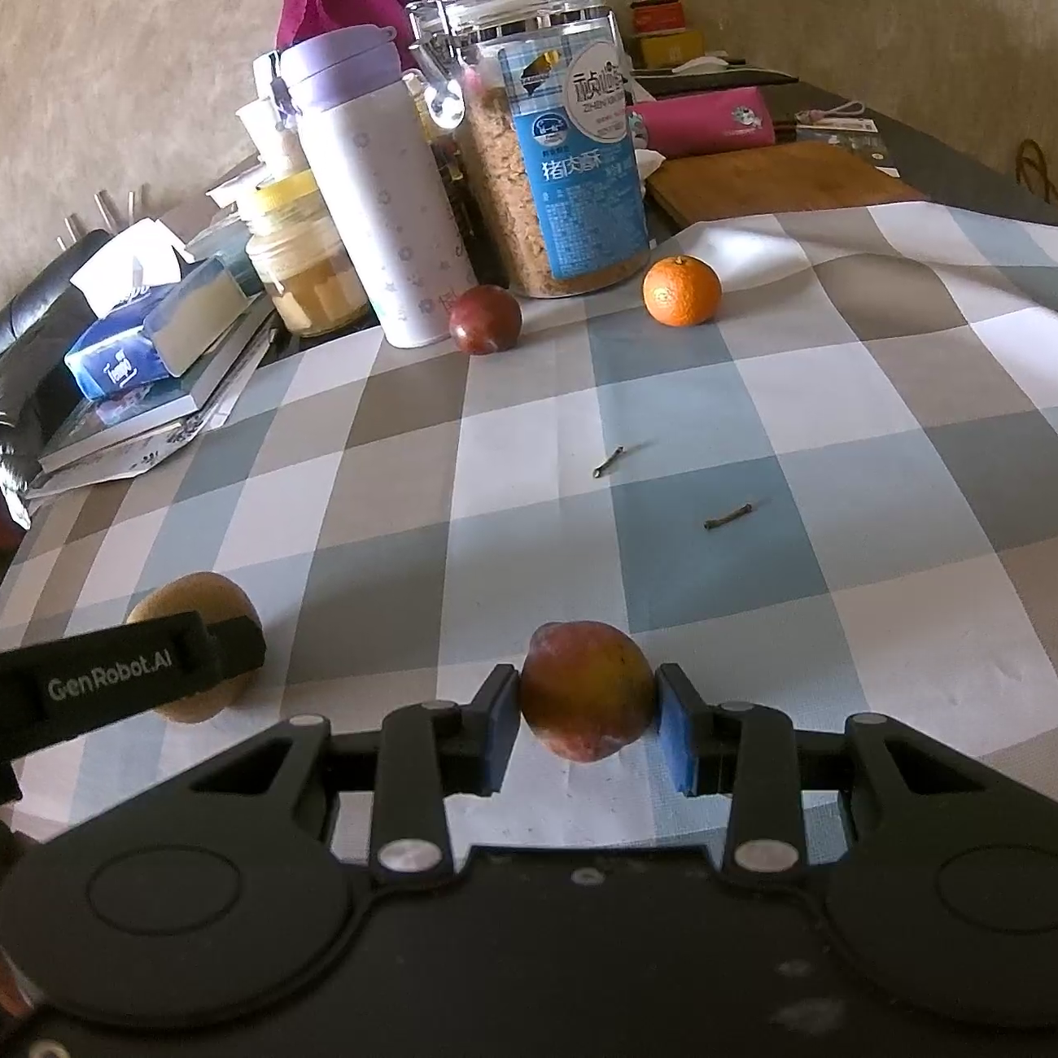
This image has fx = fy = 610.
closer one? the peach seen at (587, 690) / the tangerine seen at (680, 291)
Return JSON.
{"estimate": "peach"}
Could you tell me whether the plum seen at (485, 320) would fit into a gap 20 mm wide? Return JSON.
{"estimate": false}
